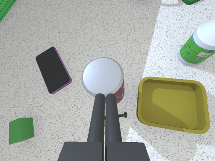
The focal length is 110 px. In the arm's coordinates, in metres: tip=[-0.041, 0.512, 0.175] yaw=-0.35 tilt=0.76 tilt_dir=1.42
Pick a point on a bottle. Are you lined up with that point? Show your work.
Bottle: at (198, 45)
Spot straight below the gripper: (116, 109)
Error right in the image ≈ 0.164 m
Error up in the image ≈ 0.116 m
Image right, in the arm's axes = (cos(yaw), sin(yaw)) = (cos(-0.35), sin(-0.35)) = (0.939, -0.343)
Image up, in the arm's axes = (-sin(yaw), cos(yaw)) = (0.343, 0.939)
Move = error right × image right + error up × image up = 0.164 × (0.939, -0.343) + 0.116 × (0.343, 0.939) = (0.194, 0.053) m
Goal = tip + move = (-0.041, 0.512) + (0.194, 0.053) = (0.153, 0.565) m
Length of the move = √(0.194² + 0.053²) = 0.201 m
Lined up (within 0.02 m)? 0.201 ≥ 0.02, so no
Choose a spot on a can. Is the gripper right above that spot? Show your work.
Can: at (104, 78)
Spot straight below the gripper: (116, 109)
Error right in the image ≈ -0.008 m
Error up in the image ≈ 0.039 m
Image right, in the arm's axes = (cos(yaw), sin(yaw)) = (cos(-0.35), sin(-0.35)) = (0.939, -0.343)
Image up, in the arm's axes = (-sin(yaw), cos(yaw)) = (0.343, 0.939)
Move = error right × image right + error up × image up = -0.008 × (0.939, -0.343) + 0.039 × (0.343, 0.939) = (0.006, 0.039) m
Goal = tip + move = (-0.041, 0.512) + (0.006, 0.039) = (-0.035, 0.551) m
Length of the move = √(0.006² + 0.039²) = 0.039 m
Lined up (within 0.02 m)? 0.039 ≥ 0.02, so no
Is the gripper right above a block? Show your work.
Block: at (21, 130)
Spot straight below the gripper: (116, 109)
Error right in the image ≈ -0.217 m
Error up in the image ≈ -0.049 m
Image right, in the arm's axes = (cos(yaw), sin(yaw)) = (cos(-0.35), sin(-0.35)) = (0.939, -0.343)
Image up, in the arm's axes = (-sin(yaw), cos(yaw)) = (0.343, 0.939)
Move = error right × image right + error up × image up = -0.217 × (0.939, -0.343) + (-0.049) × (0.343, 0.939) = (-0.221, 0.028) m
Goal = tip + move = (-0.041, 0.512) + (-0.221, 0.028) = (-0.262, 0.540) m
Length of the move = √((-0.221)² + 0.028²) = 0.223 m
Lined up (within 0.02 m)? 0.223 ≥ 0.02, so no
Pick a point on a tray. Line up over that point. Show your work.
Tray: at (173, 104)
Spot straight below the gripper: (116, 109)
Error right in the image ≈ 0.127 m
Error up in the image ≈ 0.010 m
Image right, in the arm's axes = (cos(yaw), sin(yaw)) = (cos(-0.35), sin(-0.35)) = (0.939, -0.343)
Image up, in the arm's axes = (-sin(yaw), cos(yaw)) = (0.343, 0.939)
Move = error right × image right + error up × image up = 0.127 × (0.939, -0.343) + 0.010 × (0.343, 0.939) = (0.123, -0.034) m
Goal = tip + move = (-0.041, 0.512) + (0.123, -0.034) = (0.082, 0.478) m
Length of the move = √(0.123² + (-0.034)²) = 0.128 m
Lined up before the move (within 0.02 m)? 0.128 ≥ 0.02, so no
